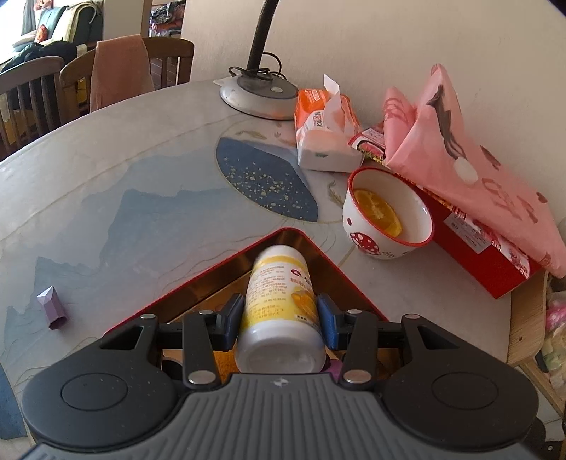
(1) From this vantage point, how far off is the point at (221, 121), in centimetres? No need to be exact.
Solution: 40 cm
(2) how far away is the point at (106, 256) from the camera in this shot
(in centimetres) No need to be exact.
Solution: 22 cm
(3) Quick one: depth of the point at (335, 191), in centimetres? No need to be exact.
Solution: 36 cm
